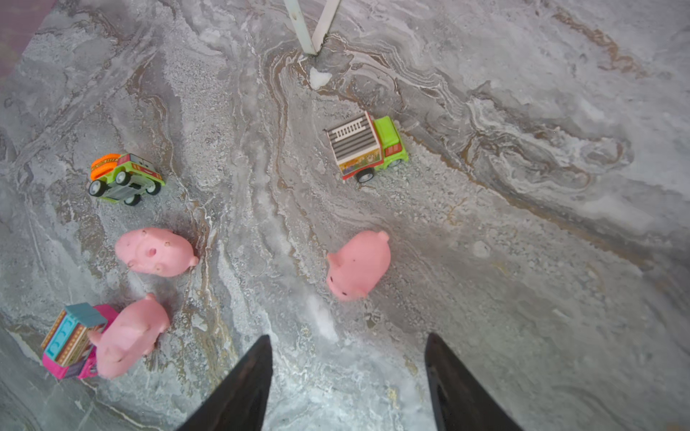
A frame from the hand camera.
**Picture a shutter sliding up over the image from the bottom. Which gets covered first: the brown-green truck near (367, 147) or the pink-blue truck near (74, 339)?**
the pink-blue truck

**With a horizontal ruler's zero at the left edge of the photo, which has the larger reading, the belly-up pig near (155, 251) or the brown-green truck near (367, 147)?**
the brown-green truck

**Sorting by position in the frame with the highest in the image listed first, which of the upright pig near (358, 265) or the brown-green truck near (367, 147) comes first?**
the brown-green truck

